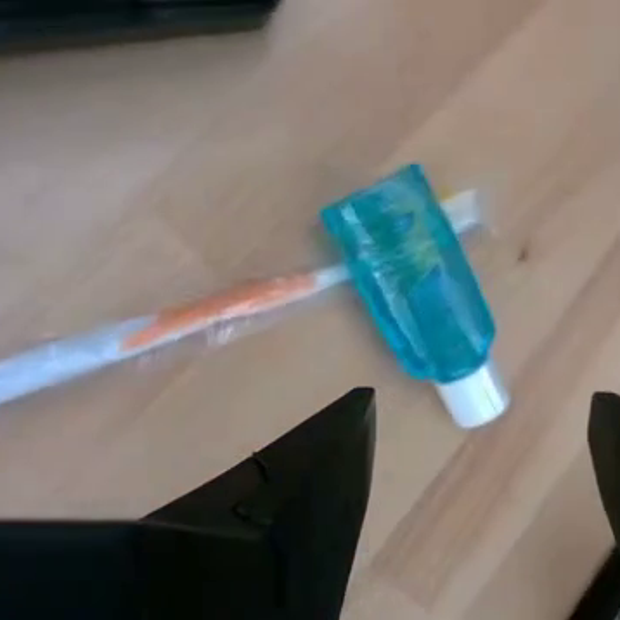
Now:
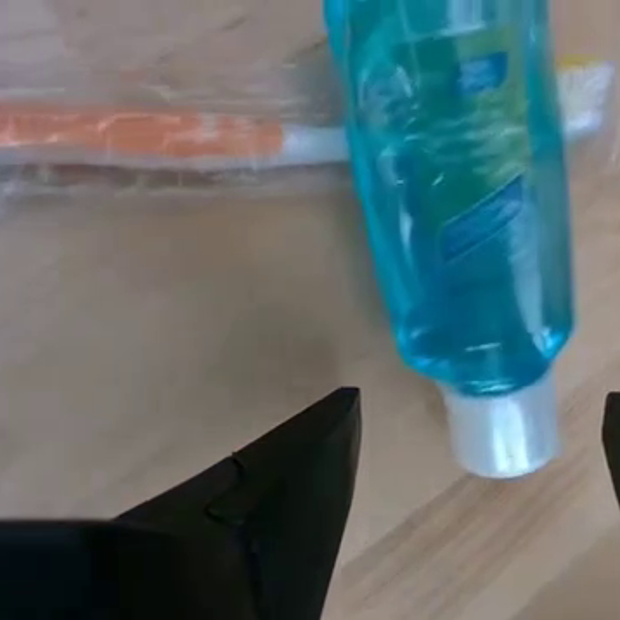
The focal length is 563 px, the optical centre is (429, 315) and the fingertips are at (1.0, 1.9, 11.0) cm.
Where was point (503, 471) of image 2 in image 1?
[482, 420]
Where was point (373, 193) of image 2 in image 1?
[367, 291]
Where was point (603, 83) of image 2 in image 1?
[471, 199]
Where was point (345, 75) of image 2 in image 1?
[338, 239]
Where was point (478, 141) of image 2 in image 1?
[410, 255]
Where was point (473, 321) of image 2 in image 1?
[437, 342]
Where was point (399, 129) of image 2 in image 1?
[373, 257]
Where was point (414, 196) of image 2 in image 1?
[389, 289]
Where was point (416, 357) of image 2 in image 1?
[415, 371]
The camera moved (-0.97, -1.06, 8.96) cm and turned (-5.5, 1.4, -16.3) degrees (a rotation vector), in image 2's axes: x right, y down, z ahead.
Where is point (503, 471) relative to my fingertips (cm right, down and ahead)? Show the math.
Match in image 1: (482, 420)
Lens distortion: small
Without the rotation = (482, 420) rotated by (5.5, -1.4, 16.3) degrees = (444, 374)
Parallax in y = 374 - 471 = -97 px
Pixels from centre = 374 - 315 = 59 px
Depth = (focal length * move down - pixels from centre * move ahead) / parallax = (563 * (-1.06) - 59 * 8.96) / (-97) = (-596.78 - 528.64) / (-97) = -1125.42 / (-97) = 11.6 cm
Right of the camera = (x - centre x) * depth / focal length = (503 - 429) * 11.6 / 563 = 1.5 cm
Down from the camera = (y - centre y) * depth / focal length = (471 - 315) * 11.6 / 563 = 3.2 cm
Offset = (right, down, depth) - fingertips = (1.5, 3.2, 11.6) - (1.0, 1.9, 11.0) = (0.5, 1.3, 0.6) cm
Would the fingertips close on that exact spot? maybe
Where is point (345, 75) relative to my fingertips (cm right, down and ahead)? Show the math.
Match in image 1: (338, 239)
Lens distortion: small
Without the rotation = (338, 239) rotated by (5.5, -1.4, 16.3) degrees = (355, 158)
Parallax in y = 158 - 75 = 83 px
Pixels from centre = 158 - 315 = -157 px
Depth = (focal length * move down - pixels from centre * move ahead) / parallax = (563 * (-1.06) - (-157) * 8.96) / 83 = (-596.78 - (-1406.72)) / 83 = 809.94 / 83 = 9.8 cm
Right of the camera = (x - centre x) * depth / focal length = (345 - 429) * 9.8 / 563 = -1.5 cm
Down from the camera = (y - centre y) * depth / focal length = (75 - 315) * 9.8 / 563 = -4.2 cm
Offset = (right, down, depth) - fingertips = (-1.5, -4.2, 9.8) - (1.0, 1.9, 11.0) = (-2.5, -6.1, -1.2) cm
Would the fingertips close on that exact spot? no
